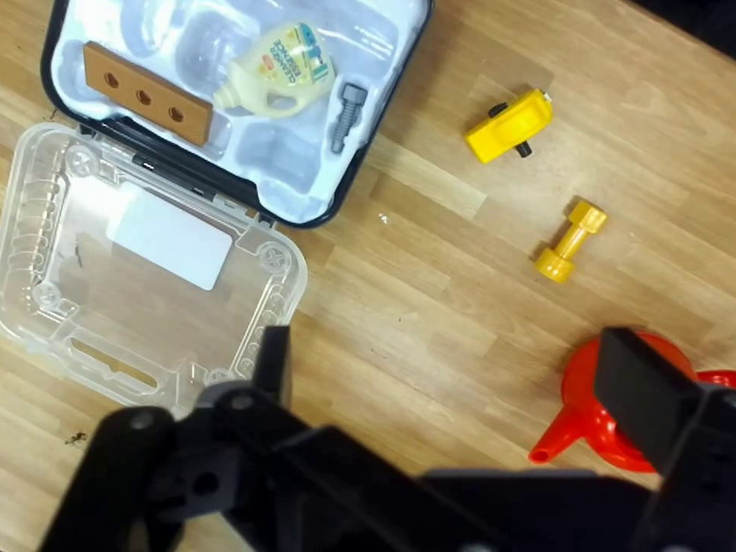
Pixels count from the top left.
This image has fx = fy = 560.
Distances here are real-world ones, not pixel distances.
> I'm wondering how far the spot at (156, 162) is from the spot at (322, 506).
46.8 cm
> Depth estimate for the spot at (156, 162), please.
49.5 cm
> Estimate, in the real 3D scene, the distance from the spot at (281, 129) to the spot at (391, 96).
9.8 cm
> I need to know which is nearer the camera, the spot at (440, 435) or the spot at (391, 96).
the spot at (391, 96)
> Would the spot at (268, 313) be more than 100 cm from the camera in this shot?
nope
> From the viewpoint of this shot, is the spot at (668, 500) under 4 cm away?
nope
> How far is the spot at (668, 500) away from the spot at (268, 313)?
51.0 cm
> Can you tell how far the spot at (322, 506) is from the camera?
8.7 cm
